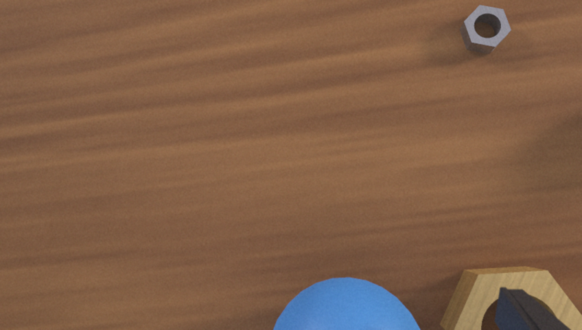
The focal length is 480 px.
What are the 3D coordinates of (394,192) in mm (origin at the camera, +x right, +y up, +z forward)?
(34, -9, 158)

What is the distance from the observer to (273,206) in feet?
0.530

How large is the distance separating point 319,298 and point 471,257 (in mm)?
57

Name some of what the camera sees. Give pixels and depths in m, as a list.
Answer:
- nut (488,18): 0.158 m

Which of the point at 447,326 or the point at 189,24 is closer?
the point at 447,326

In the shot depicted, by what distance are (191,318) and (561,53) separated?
0.149 m

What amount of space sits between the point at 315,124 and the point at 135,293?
83 millimetres

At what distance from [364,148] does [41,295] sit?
121 mm

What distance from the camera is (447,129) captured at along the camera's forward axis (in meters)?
0.159

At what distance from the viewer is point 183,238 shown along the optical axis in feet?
0.536

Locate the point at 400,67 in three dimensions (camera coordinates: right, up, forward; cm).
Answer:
(3.7, 3.3, 16.3)

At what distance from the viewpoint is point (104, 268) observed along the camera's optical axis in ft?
0.542

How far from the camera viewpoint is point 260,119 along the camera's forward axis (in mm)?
166

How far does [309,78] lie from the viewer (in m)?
0.166

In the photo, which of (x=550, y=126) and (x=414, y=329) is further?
(x=550, y=126)

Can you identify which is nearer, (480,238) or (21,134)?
(480,238)

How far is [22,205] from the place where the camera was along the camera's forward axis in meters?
0.171

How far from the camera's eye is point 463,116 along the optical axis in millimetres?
159
